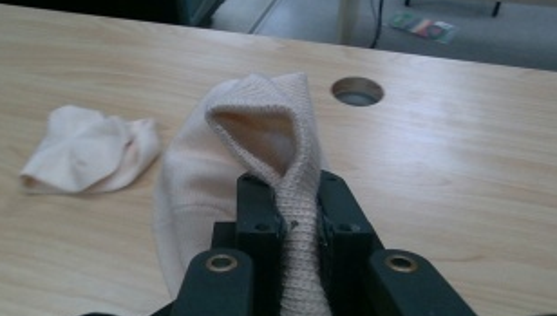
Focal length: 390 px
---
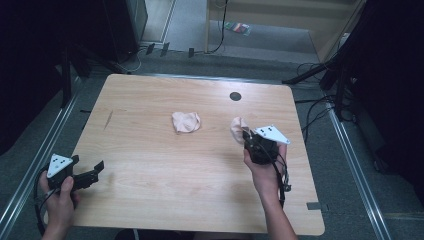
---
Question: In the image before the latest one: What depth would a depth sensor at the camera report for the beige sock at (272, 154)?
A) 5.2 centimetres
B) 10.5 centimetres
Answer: B)

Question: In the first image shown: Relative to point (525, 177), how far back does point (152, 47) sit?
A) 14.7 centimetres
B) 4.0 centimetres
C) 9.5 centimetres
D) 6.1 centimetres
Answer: A)

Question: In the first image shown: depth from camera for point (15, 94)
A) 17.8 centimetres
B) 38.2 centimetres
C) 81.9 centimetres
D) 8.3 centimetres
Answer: B)

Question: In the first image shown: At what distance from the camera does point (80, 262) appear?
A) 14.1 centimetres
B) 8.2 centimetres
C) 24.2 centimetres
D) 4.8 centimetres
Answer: C)

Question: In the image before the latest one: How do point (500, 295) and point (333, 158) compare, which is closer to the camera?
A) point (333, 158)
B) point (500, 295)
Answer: B)

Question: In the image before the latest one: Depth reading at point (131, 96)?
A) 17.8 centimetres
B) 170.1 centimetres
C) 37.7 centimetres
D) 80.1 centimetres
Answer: C)

